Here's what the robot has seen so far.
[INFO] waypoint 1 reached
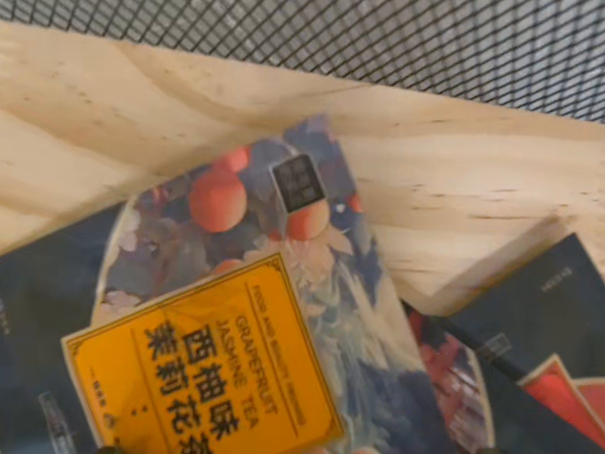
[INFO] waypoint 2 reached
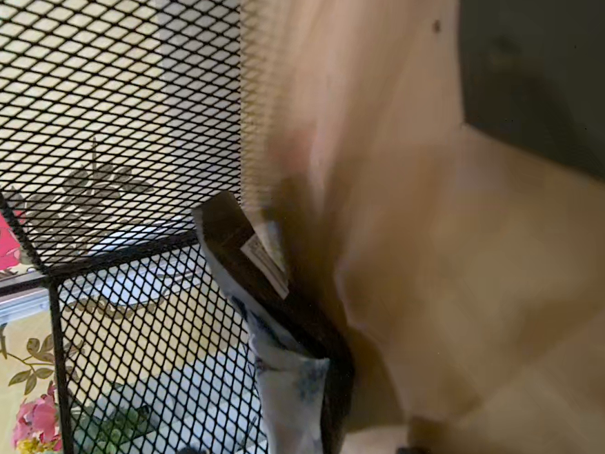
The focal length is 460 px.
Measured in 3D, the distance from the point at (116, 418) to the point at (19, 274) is 0.36 m.
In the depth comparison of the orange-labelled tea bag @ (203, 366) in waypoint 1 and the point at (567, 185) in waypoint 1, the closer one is the orange-labelled tea bag @ (203, 366) in waypoint 1.
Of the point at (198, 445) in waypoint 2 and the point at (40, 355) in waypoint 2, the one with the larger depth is the point at (40, 355) in waypoint 2.
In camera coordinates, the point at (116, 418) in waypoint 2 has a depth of 0.35 m.
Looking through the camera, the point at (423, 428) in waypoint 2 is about 0.09 m away.
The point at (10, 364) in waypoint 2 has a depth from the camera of 0.59 m.
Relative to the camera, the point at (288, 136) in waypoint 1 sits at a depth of 0.11 m.
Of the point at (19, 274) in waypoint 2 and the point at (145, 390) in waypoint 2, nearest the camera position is the point at (145, 390) in waypoint 2.
